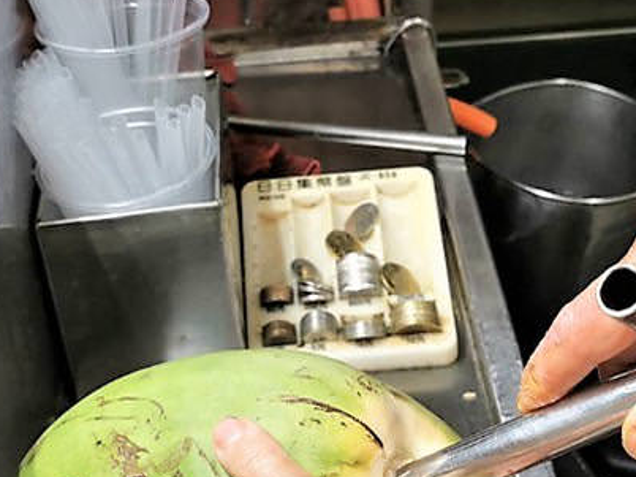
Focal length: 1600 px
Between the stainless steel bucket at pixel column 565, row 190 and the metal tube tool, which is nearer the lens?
the metal tube tool

